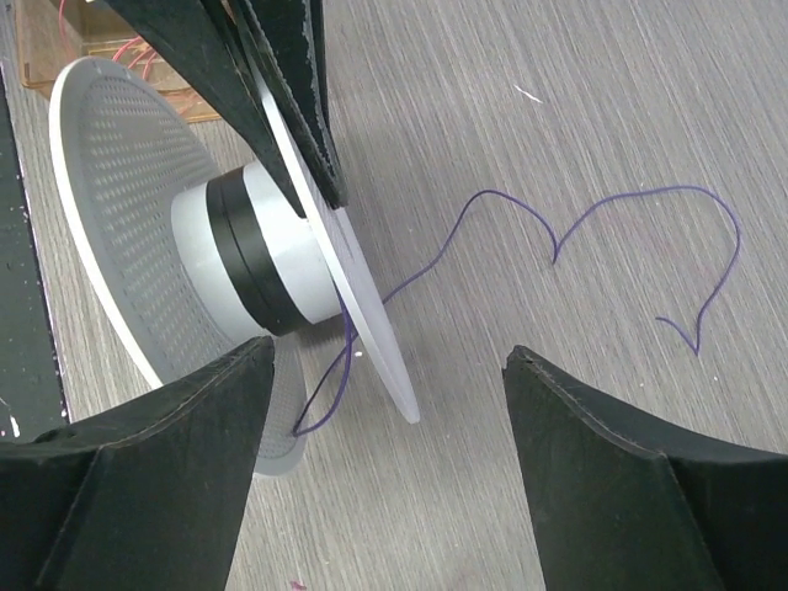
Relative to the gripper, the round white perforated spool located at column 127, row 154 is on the left.
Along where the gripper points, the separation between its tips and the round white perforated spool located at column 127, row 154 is 71 mm.
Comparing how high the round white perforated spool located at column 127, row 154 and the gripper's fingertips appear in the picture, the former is higher.
